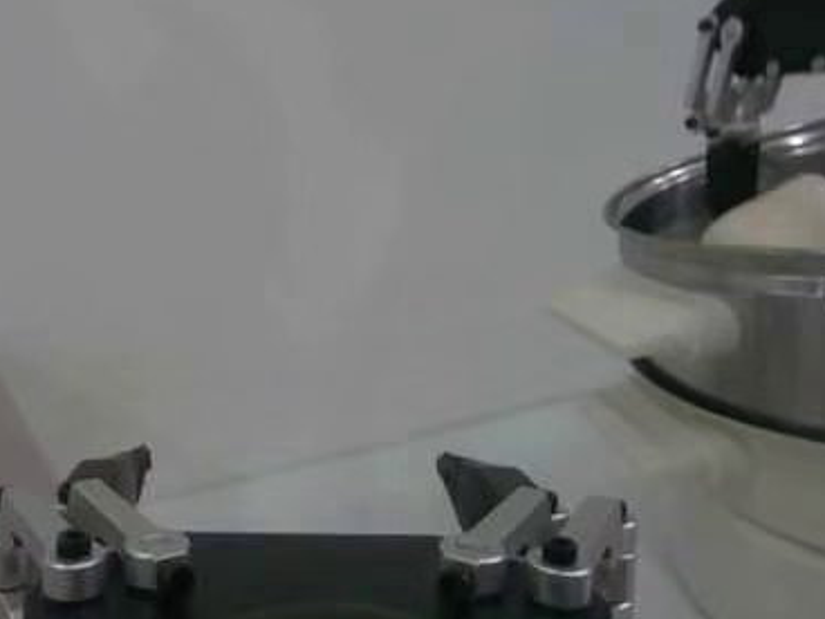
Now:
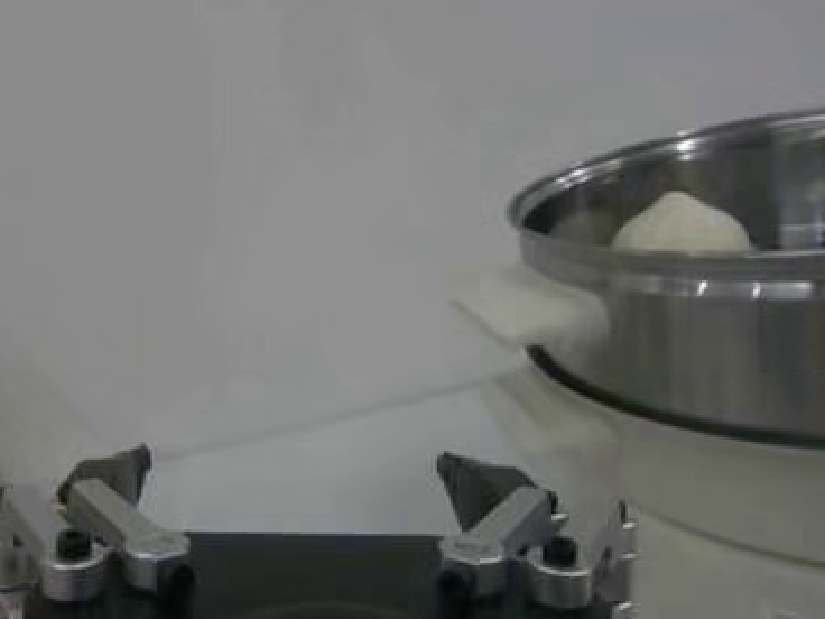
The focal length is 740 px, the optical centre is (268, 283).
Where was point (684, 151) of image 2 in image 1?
[796, 146]
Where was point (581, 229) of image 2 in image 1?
[686, 232]
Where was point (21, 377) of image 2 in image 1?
[84, 400]
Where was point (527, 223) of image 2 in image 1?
[626, 223]
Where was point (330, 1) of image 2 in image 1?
[394, 8]
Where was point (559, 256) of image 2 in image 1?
[666, 258]
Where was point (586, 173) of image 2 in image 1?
[685, 173]
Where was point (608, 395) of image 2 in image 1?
[733, 409]
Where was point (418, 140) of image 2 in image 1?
[487, 147]
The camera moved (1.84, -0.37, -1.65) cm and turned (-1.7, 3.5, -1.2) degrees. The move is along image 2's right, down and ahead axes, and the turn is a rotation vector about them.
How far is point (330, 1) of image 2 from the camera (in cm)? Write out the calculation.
In image 1: (394, 8)
Lens distortion: small
With the camera's turn undone = (394, 8) rotated by (1.7, -3.5, 1.2) degrees = (355, -12)
Parallax in x = 355 - 330 = 25 px
Pixels from centre = 355 - 268 = 87 px
Depth = (focal length * move right - pixels from centre * move ahead) / parallax = (740 * 1.84 - 87 * (-1.65)) / 25 = (1361.6 - (-143.55)) / 25 = 1505.15 / 25 = 60.2 cm
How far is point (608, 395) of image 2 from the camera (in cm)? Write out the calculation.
In image 1: (733, 409)
Lens distortion: small
With the camera's turn undone = (733, 409) rotated by (1.7, -3.5, 1.2) degrees = (668, 391)
Parallax in x = 668 - 608 = 60 px
Pixels from centre = 668 - 268 = 400 px
Depth = (focal length * move right - pixels from centre * move ahead) / parallax = (740 * 1.84 - 400 * (-1.65)) / 60 = (1361.6 - (-660)) / 60 = 2021.6 / 60 = 33.7 cm
